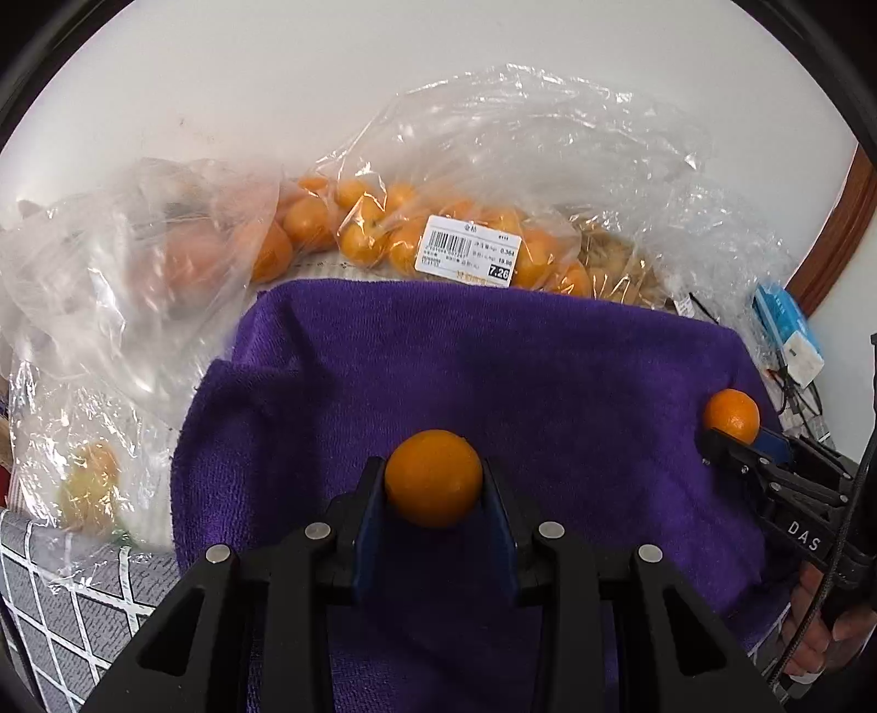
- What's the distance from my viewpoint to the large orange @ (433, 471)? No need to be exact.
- 4 in
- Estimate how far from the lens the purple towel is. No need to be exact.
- 7 in
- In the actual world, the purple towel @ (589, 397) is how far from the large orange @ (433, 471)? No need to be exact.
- 4 in
